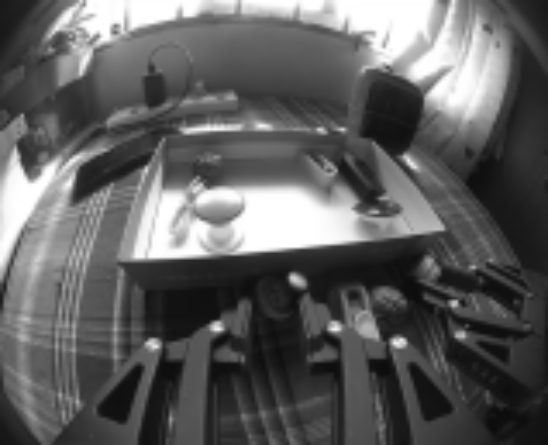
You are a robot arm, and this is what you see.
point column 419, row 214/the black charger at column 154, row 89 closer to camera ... Point column 419, row 214
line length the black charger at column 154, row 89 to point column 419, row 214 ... 43.4 cm
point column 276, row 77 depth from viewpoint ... 41.9 cm
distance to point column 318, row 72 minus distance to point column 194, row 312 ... 30.5 cm
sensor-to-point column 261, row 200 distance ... 18.1 cm
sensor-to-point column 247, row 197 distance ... 18.1 cm
